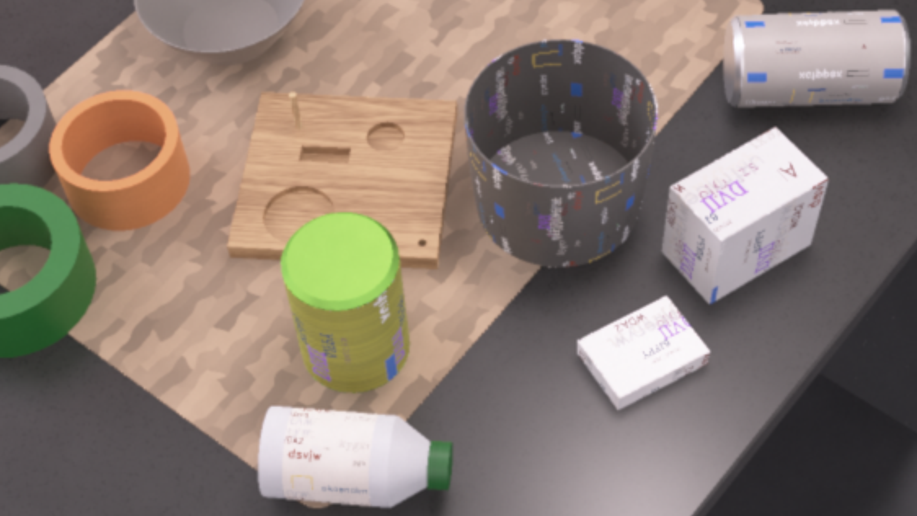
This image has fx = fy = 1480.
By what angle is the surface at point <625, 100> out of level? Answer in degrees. 87°
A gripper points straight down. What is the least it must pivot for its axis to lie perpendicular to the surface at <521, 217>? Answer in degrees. 87°
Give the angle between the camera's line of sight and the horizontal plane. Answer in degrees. 55°
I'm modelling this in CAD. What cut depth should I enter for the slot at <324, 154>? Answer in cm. 0.9 cm
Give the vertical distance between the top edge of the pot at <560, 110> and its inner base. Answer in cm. 9.1 cm
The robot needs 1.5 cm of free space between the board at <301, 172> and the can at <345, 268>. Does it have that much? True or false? true
